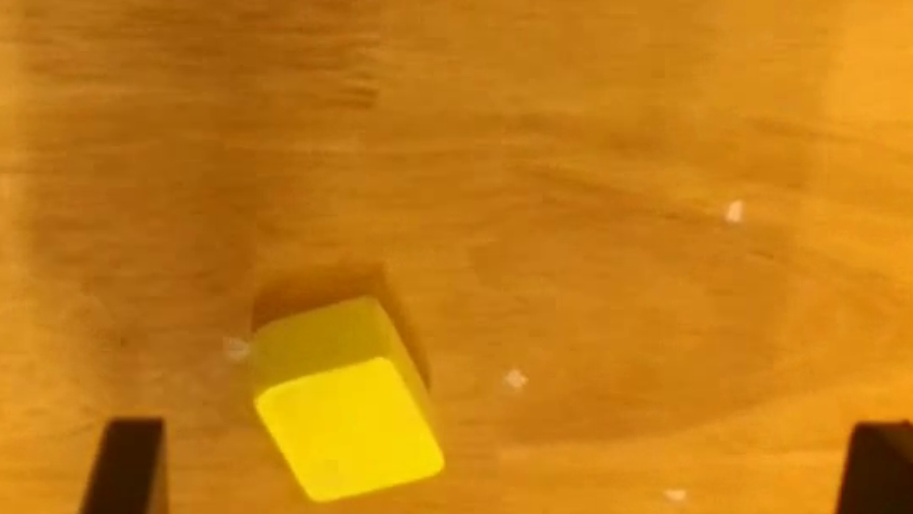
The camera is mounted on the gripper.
(1) Estimate the yellow block at (340, 392)'s real width, not how big it looks in the image. Measure in cm. Reply in plain English.
Solution: 3.3cm, roughly.
